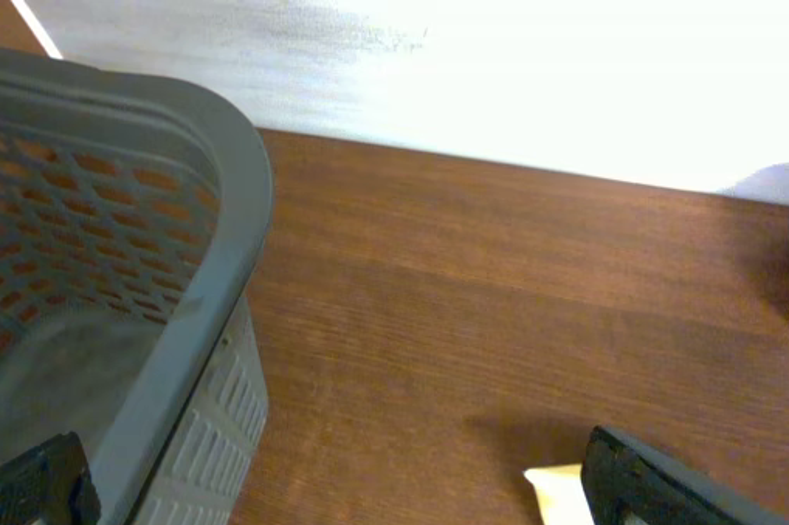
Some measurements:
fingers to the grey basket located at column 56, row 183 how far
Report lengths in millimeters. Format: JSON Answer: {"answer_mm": 283}
